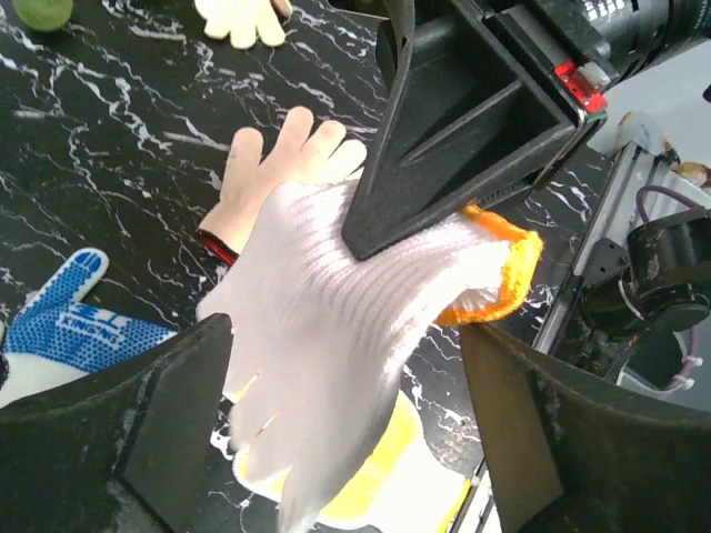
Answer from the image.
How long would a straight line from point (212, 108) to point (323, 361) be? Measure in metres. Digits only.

0.425

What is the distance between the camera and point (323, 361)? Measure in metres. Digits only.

0.143

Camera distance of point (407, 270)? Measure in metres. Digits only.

0.131

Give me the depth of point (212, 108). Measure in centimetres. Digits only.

48.4

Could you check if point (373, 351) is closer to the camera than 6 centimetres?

nope

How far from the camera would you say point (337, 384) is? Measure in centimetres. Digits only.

13.7

